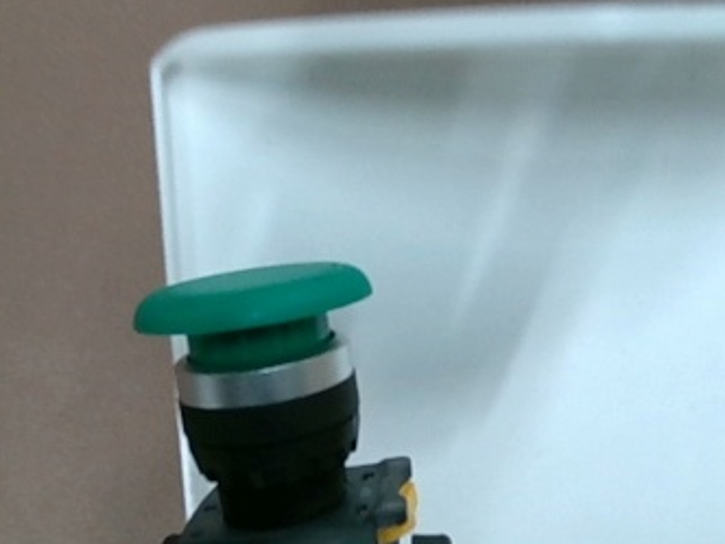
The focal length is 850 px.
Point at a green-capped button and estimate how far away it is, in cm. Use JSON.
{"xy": [247, 320], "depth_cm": 13.0}
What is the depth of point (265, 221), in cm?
23.7
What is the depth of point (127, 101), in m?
0.248
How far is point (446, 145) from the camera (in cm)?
22.8
